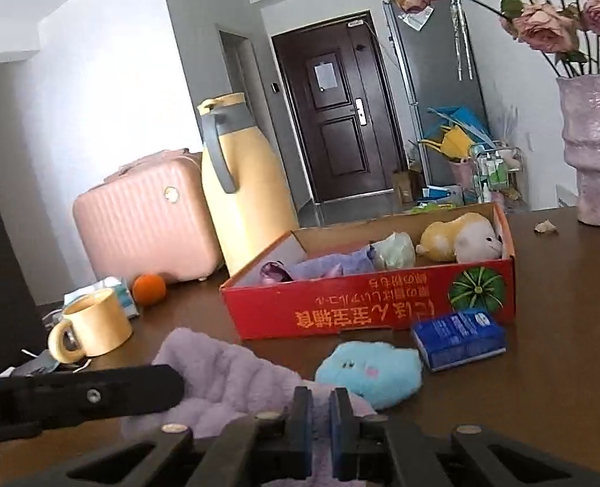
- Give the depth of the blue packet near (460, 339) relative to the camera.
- about 348 millimeters
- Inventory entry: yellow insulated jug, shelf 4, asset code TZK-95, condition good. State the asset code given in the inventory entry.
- TZK-95
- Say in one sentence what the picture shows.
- The picture shows a gripper's view of a household table with a red box of soft items, a purple cloth, a blue plush toy and a yellow mug, with a dark door in the background.
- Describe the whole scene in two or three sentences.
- A dark gripper reaches over a brown table holding a purple cloth, a light blue plush toy, a blue packet and a red open box with soft toys and other items inside. Behind them are a yellow mug, an orange fruit, a pink case, a tall yellow jug and a pink vase of roses. A dark door and a cluttered corner with a grey cabinet or fridge are visible in the background.
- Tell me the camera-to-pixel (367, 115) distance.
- about 4669 millimeters
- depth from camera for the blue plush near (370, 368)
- about 321 millimeters
